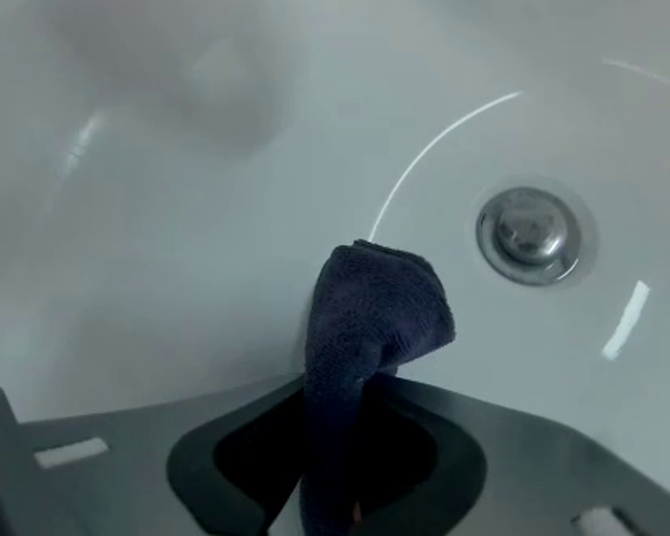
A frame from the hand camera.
<question>Give me the range from the camera to the cloth at 378,307. (Unit: meters)</question>
<answer>approx. 0.087 metres</answer>
<question>Give me the range from the camera to point 283,389. (Unit: meters)</question>
<answer>approx. 0.087 metres</answer>
<question>Give me the range from the camera to point 322,357. (Unit: meters)</question>
<answer>approx. 0.086 metres</answer>
<question>Give me the range from the camera to point 299,383. (Unit: meters)</question>
<answer>approx. 0.091 metres</answer>
